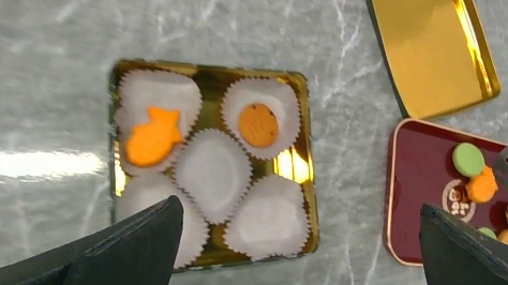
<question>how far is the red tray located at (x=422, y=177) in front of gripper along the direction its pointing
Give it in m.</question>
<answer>0.228m</answer>
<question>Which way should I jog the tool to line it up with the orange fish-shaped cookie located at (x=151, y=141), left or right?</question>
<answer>left</answer>
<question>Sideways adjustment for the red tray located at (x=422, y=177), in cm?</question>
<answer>right 13.2cm</answer>
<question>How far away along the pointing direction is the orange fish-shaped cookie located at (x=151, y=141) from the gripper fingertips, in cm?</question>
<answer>15.5cm</answer>
